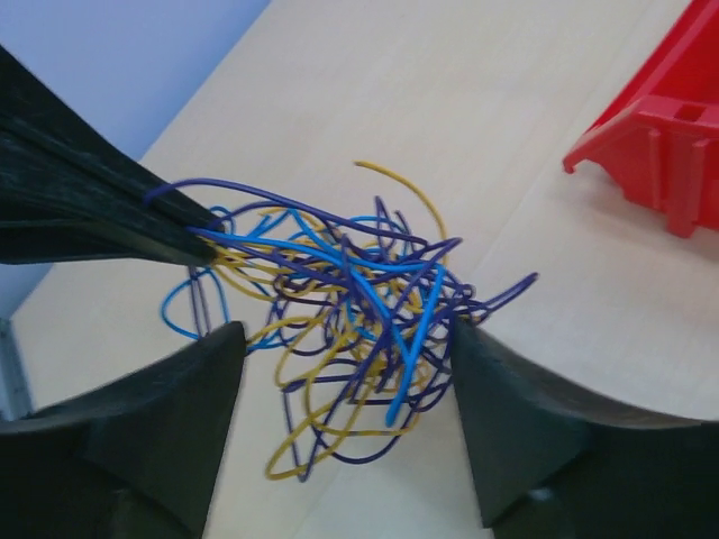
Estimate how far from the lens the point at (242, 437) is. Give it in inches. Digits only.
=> 11.0
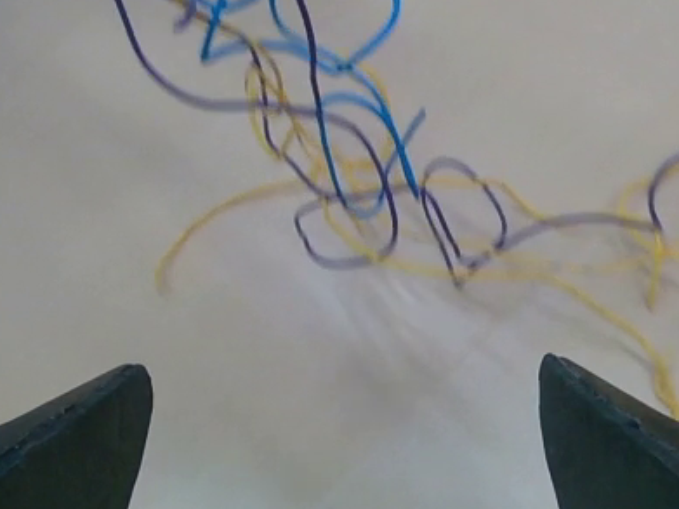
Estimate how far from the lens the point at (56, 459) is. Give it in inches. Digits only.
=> 4.1
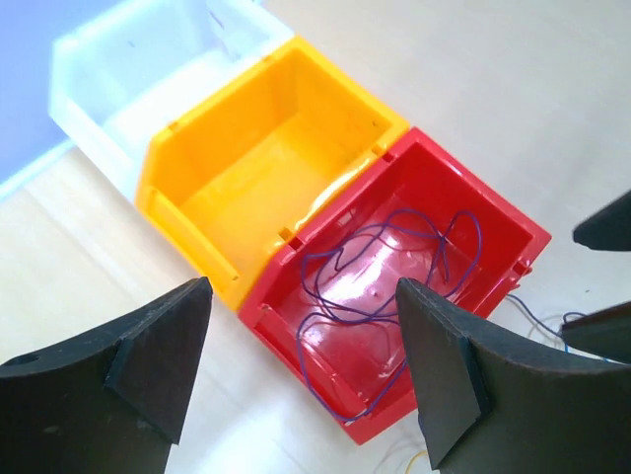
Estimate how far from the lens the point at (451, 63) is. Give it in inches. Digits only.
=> 15.7
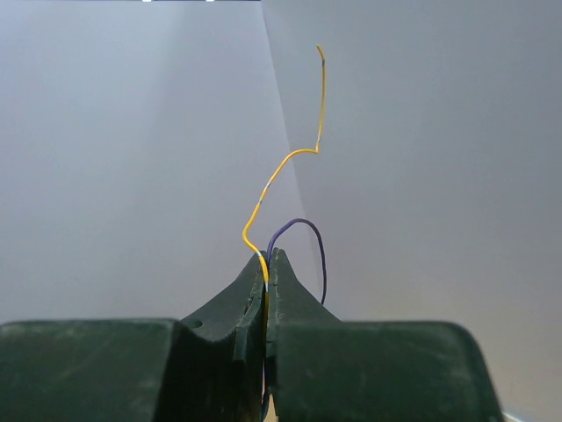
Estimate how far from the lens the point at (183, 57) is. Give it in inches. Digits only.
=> 28.8
